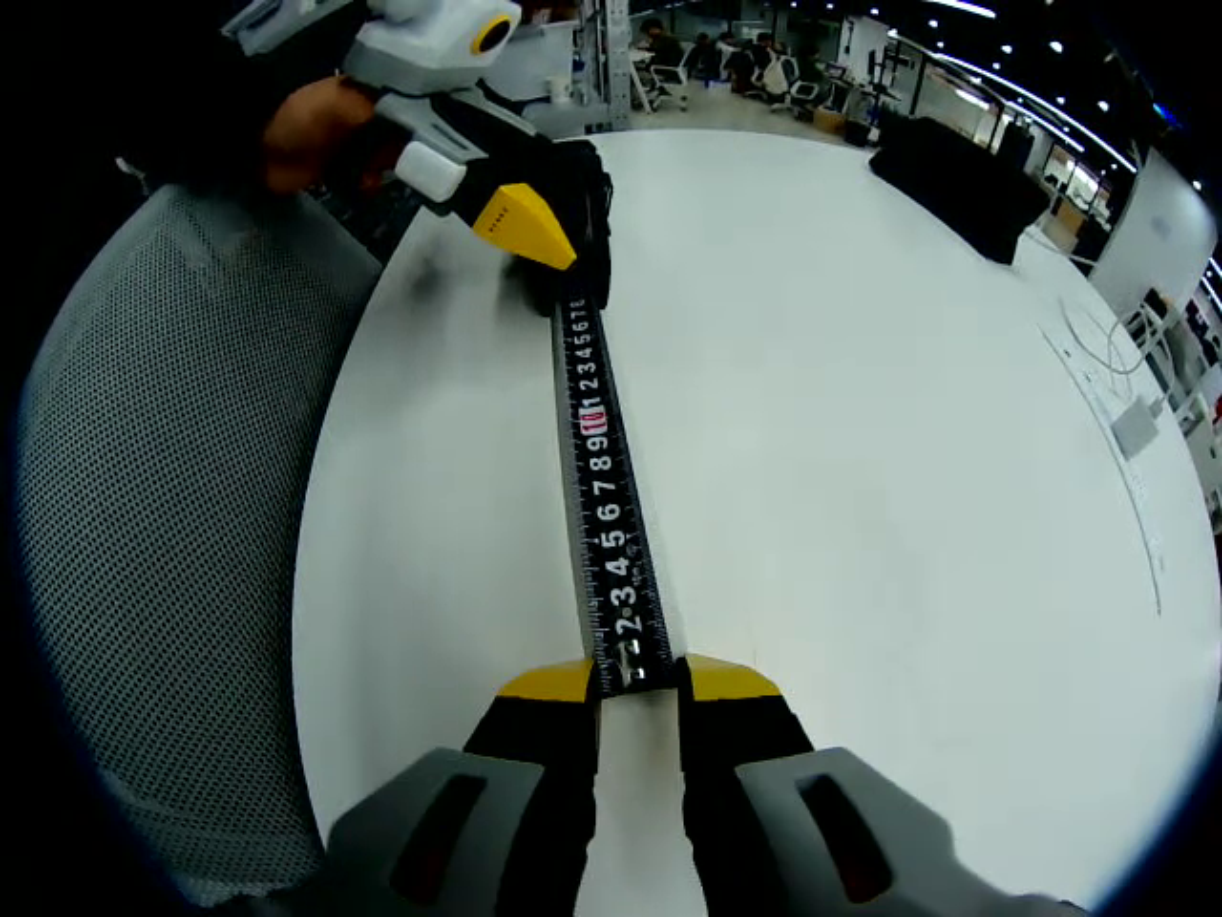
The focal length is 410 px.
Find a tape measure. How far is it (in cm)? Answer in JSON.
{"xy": [617, 587], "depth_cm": 12.7}
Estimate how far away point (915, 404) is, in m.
0.173
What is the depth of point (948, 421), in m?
0.168
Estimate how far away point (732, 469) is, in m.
0.160
